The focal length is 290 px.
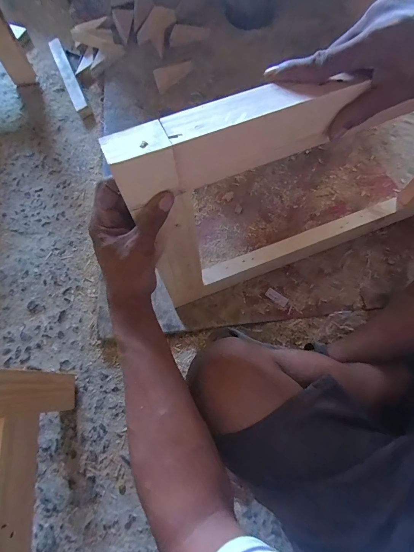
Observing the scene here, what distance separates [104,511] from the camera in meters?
0.493

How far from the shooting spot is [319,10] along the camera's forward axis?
948mm

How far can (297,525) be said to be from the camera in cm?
34.7

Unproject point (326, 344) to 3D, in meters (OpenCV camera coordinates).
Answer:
(0.233, 0.134, 0.577)

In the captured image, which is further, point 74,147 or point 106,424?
point 74,147

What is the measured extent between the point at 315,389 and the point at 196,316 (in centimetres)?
29.1

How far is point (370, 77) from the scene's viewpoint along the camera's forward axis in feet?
0.891

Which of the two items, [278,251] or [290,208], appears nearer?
[278,251]

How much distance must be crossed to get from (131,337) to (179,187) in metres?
0.167

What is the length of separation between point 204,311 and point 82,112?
674mm

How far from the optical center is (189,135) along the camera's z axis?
0.255m

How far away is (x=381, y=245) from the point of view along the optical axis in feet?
2.195

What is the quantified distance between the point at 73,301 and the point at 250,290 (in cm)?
38.6

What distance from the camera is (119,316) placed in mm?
321

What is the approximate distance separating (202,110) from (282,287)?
0.442 metres

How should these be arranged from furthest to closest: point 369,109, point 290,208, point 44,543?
point 290,208, point 44,543, point 369,109

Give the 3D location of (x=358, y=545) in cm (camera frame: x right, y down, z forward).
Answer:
(17.2, 30.7, 33.6)

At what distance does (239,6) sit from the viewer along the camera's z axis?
92.5cm

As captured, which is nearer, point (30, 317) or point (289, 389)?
point (289, 389)

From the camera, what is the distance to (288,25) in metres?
0.963

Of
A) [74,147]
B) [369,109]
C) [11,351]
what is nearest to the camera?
[369,109]

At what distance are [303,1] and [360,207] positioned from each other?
0.734 m

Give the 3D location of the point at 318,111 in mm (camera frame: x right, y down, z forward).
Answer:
(107, -158, 283)
